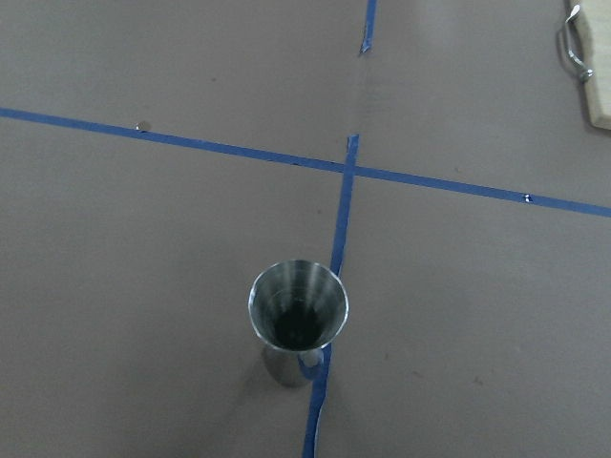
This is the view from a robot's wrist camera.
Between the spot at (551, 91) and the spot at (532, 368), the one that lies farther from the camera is the spot at (551, 91).
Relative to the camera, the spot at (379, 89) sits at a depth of 44.4 cm.
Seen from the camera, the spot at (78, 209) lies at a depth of 36.3 cm.
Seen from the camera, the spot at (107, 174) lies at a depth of 38.0 cm.
